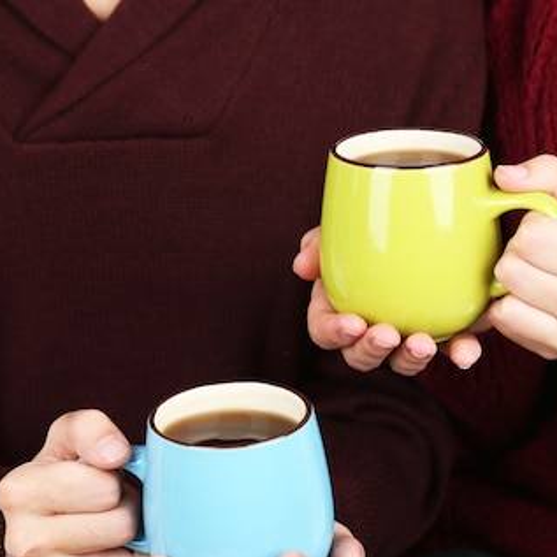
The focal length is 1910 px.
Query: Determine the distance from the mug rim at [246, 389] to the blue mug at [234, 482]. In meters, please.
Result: Approximately 0.076m.
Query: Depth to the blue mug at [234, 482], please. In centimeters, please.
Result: Approximately 88.5cm.
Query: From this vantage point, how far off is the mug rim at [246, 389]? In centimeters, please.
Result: Close to 94.8cm.
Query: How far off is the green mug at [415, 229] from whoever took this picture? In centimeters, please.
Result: Maybe 96.3cm.
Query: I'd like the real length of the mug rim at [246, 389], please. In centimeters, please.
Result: That's around 8.0cm.
